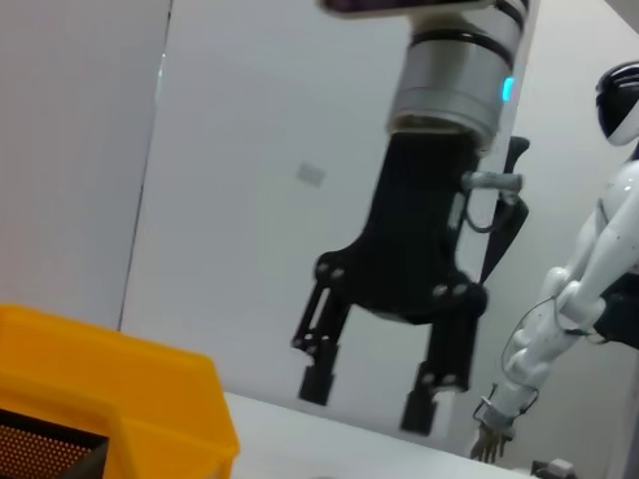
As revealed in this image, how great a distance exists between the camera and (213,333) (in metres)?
0.92

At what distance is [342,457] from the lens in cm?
75.8

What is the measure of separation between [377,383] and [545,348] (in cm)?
118.7

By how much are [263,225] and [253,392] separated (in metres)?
0.19

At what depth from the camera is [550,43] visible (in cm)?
249.0

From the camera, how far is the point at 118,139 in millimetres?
849

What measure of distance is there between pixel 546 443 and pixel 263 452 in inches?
82.38

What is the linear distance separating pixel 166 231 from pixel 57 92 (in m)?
0.24

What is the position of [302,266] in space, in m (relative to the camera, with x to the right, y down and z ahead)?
(-0.019, 0.030, 0.890)

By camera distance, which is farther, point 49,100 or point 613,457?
point 613,457

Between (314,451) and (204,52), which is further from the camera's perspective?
(204,52)

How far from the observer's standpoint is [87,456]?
15.18 inches

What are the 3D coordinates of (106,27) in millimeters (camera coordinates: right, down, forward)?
(-212, -211, 786)

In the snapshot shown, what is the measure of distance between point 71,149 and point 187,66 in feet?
0.65

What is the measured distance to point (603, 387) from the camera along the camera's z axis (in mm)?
2575

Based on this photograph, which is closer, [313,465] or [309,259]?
[313,465]

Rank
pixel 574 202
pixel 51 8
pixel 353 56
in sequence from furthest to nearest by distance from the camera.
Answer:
pixel 574 202
pixel 353 56
pixel 51 8

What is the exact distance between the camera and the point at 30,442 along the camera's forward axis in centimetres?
42.0

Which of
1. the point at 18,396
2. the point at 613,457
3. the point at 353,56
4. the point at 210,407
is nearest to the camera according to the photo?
the point at 18,396

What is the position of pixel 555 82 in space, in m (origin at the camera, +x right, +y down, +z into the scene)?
(0.723, -0.484, 2.496)

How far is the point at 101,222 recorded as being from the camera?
85.1 cm

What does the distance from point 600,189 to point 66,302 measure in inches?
79.97

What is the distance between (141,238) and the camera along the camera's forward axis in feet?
3.04
